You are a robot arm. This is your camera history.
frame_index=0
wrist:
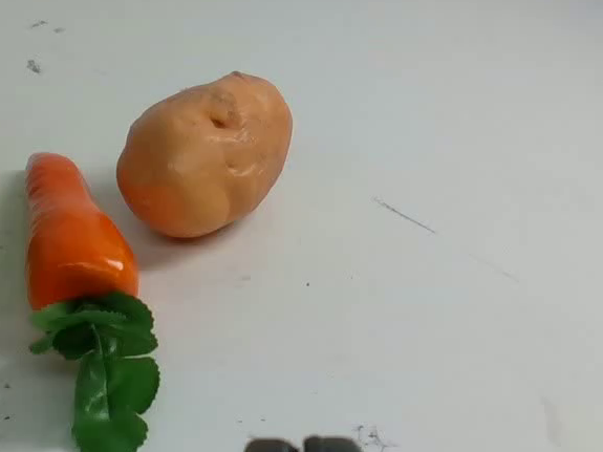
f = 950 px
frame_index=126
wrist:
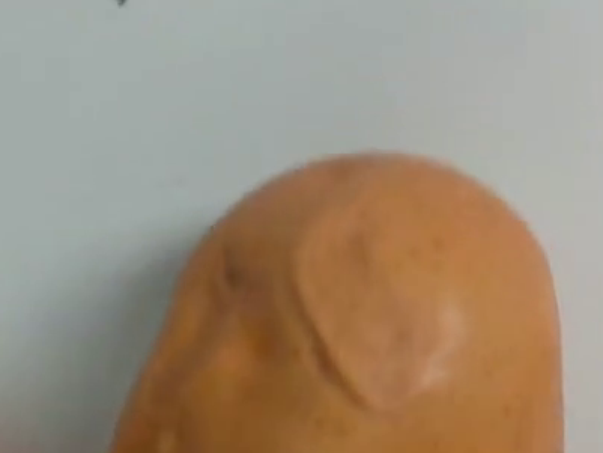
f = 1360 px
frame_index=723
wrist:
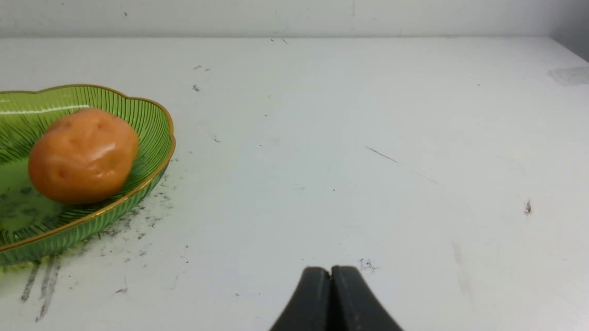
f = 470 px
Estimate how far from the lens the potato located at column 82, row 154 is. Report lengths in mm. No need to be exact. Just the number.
355
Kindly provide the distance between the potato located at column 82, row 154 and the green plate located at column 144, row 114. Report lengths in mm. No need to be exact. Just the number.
102
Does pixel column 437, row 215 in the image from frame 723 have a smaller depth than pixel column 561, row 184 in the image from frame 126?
no
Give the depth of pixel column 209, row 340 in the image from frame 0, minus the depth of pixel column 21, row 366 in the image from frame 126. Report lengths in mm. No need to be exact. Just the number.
195
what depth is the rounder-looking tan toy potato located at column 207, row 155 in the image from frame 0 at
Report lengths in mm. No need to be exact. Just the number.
384
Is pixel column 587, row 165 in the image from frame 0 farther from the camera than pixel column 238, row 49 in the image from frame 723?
no
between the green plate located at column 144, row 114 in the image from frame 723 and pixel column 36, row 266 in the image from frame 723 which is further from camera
green plate located at column 144, row 114 in the image from frame 723
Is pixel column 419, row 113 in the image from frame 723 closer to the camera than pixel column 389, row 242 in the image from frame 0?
no
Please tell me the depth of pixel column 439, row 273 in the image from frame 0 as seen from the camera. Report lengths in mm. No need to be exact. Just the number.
420
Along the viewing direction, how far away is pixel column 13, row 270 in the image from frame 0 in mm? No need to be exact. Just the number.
396
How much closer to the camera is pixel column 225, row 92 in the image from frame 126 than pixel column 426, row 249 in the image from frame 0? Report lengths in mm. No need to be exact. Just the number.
269
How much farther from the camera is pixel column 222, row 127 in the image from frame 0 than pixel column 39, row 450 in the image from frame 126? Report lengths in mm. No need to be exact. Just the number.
221
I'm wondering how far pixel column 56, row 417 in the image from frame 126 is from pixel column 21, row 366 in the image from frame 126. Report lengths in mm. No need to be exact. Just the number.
8
